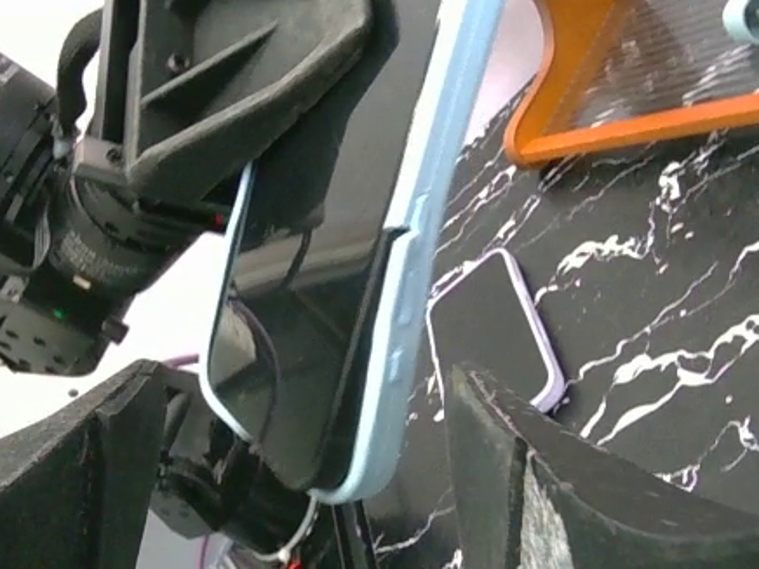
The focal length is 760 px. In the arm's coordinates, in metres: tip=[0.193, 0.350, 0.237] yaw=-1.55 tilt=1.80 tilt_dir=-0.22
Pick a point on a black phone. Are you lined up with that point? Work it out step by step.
Black phone: at (484, 328)
Spot straight below the gripper: (322, 393)
Offset right in the image ≈ -0.054 m (measured in the arm's xy plane; from this camera angle, the point appears right of the landing spot)
Offset up in the image ≈ 0.280 m
Image right, in the arm's axes = (cos(yaw), sin(yaw)) = (cos(-1.55), sin(-1.55)) = (0.021, -1.000)
Image up, in the arm's axes = (-sin(yaw), cos(yaw)) = (1.000, 0.021)
Move = offset right · image right + offset up · image up = -0.054 · (0.021, -1.000) + 0.280 · (1.000, 0.021) = (0.279, 0.060) m
Target = tip + move = (0.193, 0.350) + (0.279, 0.060) = (0.472, 0.410) m
Length of the move = √(0.279² + 0.060²) = 0.285 m
Lined up (within 0.02 m)? 0.285 ≥ 0.02, so no
